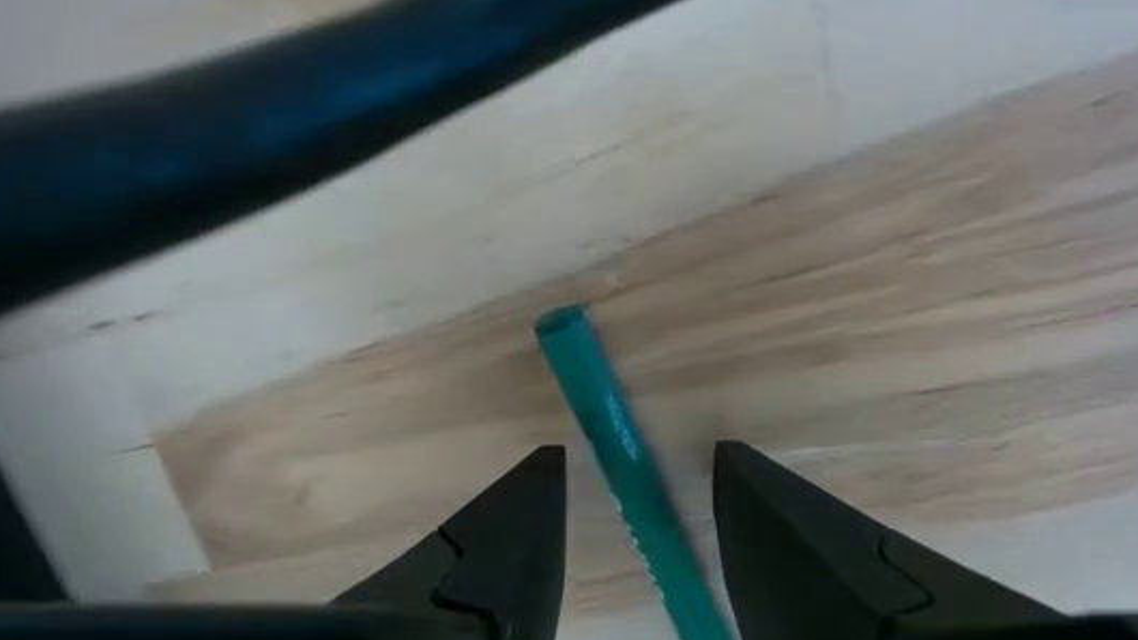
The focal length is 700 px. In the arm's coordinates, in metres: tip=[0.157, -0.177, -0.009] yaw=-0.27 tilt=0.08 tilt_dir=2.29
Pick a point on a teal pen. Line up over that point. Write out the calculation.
Teal pen: at (628, 490)
Where the gripper would land: (643, 460)
Gap right in the picture ≈ -0.003 m
Gap up in the picture ≈ -0.006 m
Picture right, in the arm's axes = (cos(yaw), sin(yaw)) = (cos(-0.27), sin(-0.27)) = (0.964, -0.267)
Picture up, in the arm's axes = (-sin(yaw), cos(yaw)) = (0.267, 0.964)
Move = gap right · picture right + gap up · picture up = -0.003 · (0.964, -0.267) + (-0.006) · (0.267, 0.964) = (-0.004, -0.005) m
Goal = tip + move = (0.157, -0.177) + (-0.004, -0.005) = (0.153, -0.182) m
Length of the move = √((-0.004)² + (-0.005)²) = 0.006 m
Lined up to begin with (within 0.02 m)? 0.006 < 0.02, so yes
